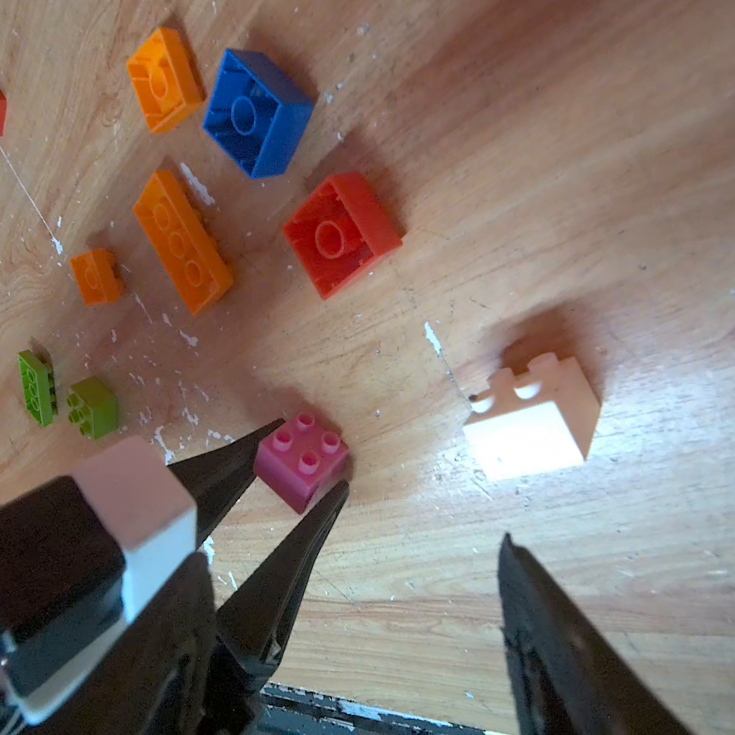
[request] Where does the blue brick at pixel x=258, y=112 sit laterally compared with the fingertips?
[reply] 0.038 m to the left, approximately.
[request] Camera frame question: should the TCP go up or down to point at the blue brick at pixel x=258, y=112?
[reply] Up from the camera's view.
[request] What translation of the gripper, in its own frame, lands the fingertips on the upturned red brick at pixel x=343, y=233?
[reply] To get to the upturned red brick at pixel x=343, y=233: 0.006 m to the left, 0.037 m up and 0.097 m forward.
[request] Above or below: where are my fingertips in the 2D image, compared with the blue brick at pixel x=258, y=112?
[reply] In the 2D image, the fingertips are below the blue brick at pixel x=258, y=112.
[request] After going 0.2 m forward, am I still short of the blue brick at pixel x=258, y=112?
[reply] no
